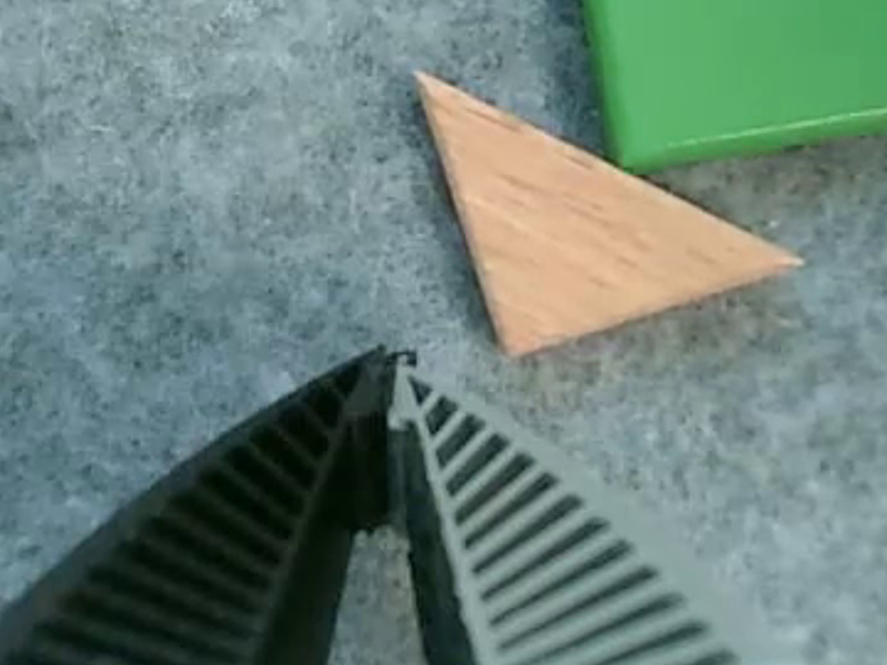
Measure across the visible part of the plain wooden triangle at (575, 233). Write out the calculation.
Physical size ≈ 2.4 cm
Edge pixels: (515, 356), (609, 166)
Size in the image = sqrt((609 - 515)^2 + (356 - 166)^2) = 212 px
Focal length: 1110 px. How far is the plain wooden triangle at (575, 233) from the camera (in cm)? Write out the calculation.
Distance from the camera = focal length * physical size / size in the image = 1110 * 2.4 / 212 = 12.6 cm
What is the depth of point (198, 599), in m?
0.089
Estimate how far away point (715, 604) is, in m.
0.084
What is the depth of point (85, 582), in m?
0.089
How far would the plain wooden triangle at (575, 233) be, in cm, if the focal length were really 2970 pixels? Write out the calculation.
Distance from the camera = focal length * physical size / size in the image = 2970 * 2.4 / 212 = 33.6 cm
